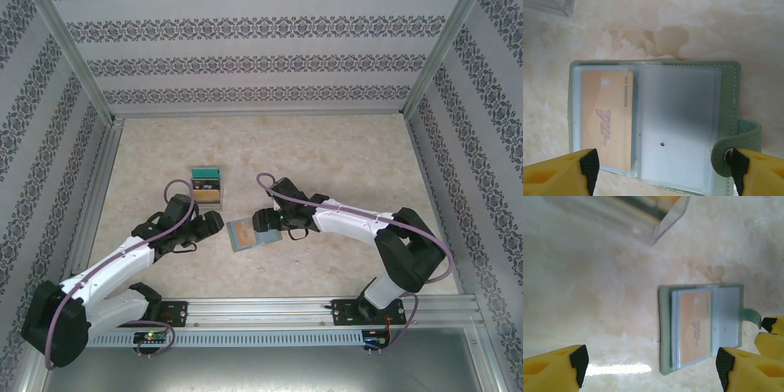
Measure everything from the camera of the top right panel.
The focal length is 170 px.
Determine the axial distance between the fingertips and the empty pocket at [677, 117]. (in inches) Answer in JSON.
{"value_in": 1.7}

